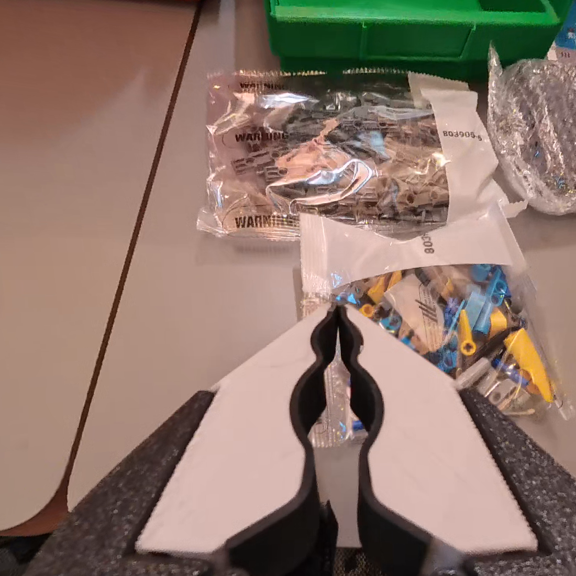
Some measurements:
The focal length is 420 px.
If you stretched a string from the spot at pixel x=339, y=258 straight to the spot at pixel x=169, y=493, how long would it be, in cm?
17.5 cm
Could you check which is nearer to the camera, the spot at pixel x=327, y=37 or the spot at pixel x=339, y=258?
the spot at pixel x=339, y=258
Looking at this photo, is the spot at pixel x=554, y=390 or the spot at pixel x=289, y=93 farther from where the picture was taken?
the spot at pixel x=289, y=93
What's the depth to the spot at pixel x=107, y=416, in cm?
21.2 cm
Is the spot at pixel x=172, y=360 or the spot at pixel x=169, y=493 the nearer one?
the spot at pixel x=169, y=493
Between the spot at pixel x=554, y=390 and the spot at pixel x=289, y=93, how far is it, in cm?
25.9 cm
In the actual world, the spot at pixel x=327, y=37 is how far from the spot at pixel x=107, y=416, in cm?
27.4 cm
